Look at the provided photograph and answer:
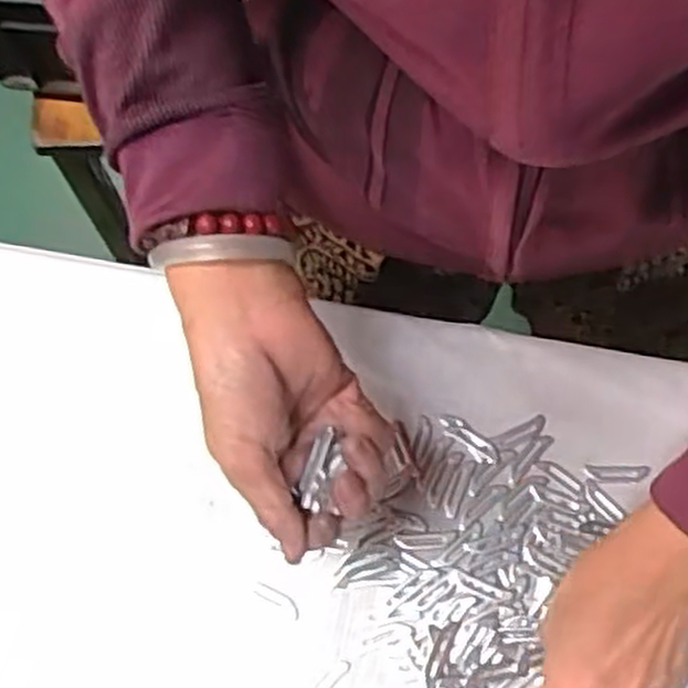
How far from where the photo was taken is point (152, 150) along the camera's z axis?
38.8 centimetres

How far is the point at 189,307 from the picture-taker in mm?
387

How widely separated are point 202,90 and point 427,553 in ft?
0.866

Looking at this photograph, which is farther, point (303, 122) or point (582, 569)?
point (303, 122)

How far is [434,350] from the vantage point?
1.708 ft

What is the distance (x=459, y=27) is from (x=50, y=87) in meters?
0.631

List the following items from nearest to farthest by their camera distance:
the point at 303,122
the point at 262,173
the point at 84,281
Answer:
1. the point at 262,173
2. the point at 303,122
3. the point at 84,281

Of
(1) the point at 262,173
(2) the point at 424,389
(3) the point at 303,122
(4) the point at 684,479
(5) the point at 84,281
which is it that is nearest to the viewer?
(4) the point at 684,479

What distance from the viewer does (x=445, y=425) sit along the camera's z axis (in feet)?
1.663

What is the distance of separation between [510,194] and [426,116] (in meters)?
0.050

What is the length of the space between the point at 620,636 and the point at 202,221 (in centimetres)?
25.1

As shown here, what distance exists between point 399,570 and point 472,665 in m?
0.066

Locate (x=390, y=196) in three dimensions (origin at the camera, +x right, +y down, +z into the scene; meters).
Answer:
(0.024, -0.072, 0.451)

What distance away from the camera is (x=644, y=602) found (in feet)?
1.172

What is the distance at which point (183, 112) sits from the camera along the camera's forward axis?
0.387 m

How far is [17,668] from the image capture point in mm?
486

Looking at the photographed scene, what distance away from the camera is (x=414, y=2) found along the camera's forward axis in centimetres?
27.1

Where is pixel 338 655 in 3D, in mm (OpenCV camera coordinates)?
(-3, 172, 466)

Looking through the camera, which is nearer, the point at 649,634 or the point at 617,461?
the point at 649,634

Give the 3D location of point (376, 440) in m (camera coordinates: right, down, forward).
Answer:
(0.015, 0.044, 0.392)

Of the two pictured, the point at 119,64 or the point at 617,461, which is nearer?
the point at 119,64

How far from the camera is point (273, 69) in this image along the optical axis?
0.471 metres

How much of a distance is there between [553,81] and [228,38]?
0.624ft
